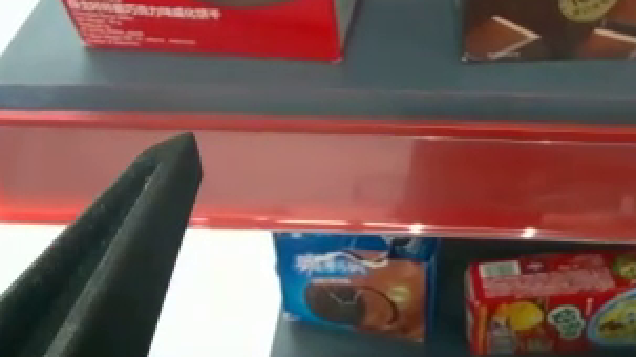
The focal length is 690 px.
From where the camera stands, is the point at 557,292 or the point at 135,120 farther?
the point at 557,292

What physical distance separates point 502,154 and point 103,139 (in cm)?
13.2

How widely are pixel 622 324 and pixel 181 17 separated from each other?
0.447m

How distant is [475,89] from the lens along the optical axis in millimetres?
219

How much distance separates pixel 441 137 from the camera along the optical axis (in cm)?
21.4

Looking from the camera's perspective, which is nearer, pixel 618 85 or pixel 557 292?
pixel 618 85

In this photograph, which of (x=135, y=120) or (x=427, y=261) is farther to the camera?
(x=427, y=261)

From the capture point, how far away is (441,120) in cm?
21.9

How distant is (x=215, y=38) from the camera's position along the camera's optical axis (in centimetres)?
23.9

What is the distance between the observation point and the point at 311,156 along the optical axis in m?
0.226

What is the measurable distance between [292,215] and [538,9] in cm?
10.4

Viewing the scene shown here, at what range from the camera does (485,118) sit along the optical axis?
0.717 ft

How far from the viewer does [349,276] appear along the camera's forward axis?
564mm

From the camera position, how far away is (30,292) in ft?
0.304

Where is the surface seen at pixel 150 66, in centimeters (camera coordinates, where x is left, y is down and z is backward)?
(5.6, -3.8, -24.5)

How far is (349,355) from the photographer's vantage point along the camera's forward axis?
591 mm

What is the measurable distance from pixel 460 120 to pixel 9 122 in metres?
0.149

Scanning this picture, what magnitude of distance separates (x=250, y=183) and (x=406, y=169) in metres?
0.052

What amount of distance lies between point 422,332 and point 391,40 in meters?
0.389

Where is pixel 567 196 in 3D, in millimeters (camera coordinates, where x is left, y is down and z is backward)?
(-82, 6, -216)

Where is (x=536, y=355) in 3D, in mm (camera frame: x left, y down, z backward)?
(-186, 151, -562)
